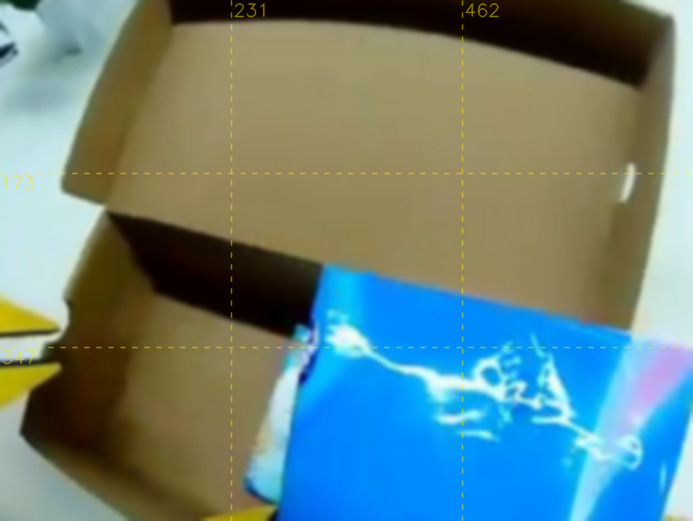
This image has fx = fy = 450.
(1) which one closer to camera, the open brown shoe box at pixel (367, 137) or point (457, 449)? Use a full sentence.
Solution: Weighing the open brown shoe box at pixel (367, 137) against point (457, 449) for camera distance, the nearer is point (457, 449).
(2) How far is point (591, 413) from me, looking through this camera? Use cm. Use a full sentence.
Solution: From where the picture was taken, point (591, 413) is about 7.1 cm away.
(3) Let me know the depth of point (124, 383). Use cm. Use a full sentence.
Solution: The camera sees point (124, 383) at a depth of 30.0 cm.
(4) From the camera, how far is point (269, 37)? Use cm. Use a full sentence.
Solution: Relative to the camera, point (269, 37) sits at a depth of 23.3 cm.
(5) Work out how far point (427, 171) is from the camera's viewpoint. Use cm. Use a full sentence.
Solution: From where the picture was taken, point (427, 171) is about 20.2 cm away.
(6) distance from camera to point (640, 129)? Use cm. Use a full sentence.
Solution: Point (640, 129) has a depth from the camera of 16.7 cm.
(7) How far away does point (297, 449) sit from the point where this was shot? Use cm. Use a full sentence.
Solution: In camera coordinates, point (297, 449) has a depth of 8.1 cm.
